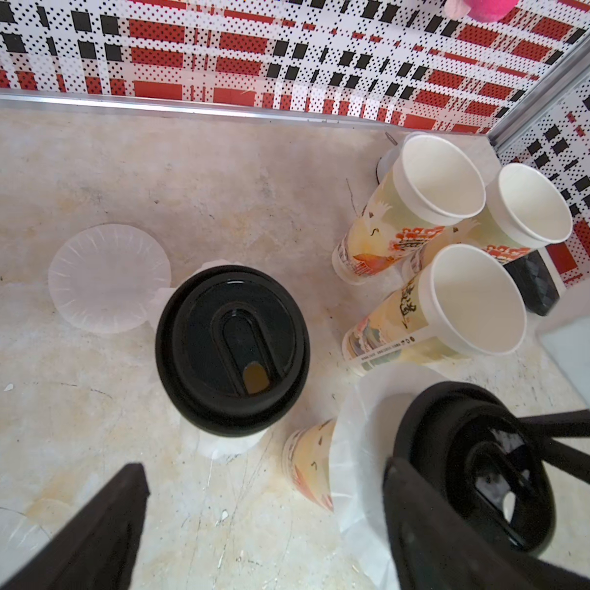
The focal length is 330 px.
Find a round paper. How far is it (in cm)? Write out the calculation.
Location: (109, 269)
Edges: (75, 326), (139, 229)
Size in pixels = sqrt((139 - 75)^2 + (326 - 229)^2) = 116 px
Actual size ≈ 11.7 cm
Distance = focal length * actual size / size in pixels = 330 * 11.7 / 116 = 33.3 cm
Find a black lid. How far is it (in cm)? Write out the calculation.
Location: (234, 355)
Edges: (194, 275), (269, 425)
Size in pixels = sqrt((269 - 194)^2 + (425 - 275)^2) = 168 px
Actual size ≈ 8.6 cm
Distance = focal length * actual size / size in pixels = 330 * 8.6 / 168 = 16.9 cm
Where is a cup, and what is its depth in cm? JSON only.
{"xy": [447, 175], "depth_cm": 32.8}
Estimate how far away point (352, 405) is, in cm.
19.5
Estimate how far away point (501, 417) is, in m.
0.173
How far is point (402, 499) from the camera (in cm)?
8.1
